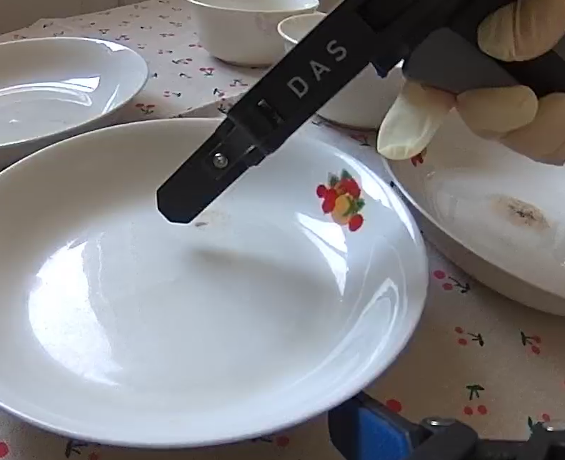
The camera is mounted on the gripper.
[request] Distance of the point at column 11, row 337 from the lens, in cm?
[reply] 15.1
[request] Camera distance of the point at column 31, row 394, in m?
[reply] 0.126
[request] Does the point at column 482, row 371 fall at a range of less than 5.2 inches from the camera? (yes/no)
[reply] no
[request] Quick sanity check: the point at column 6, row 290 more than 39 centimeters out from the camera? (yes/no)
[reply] no
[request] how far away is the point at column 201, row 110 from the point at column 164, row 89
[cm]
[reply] 5.3
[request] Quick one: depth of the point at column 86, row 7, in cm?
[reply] 75.3
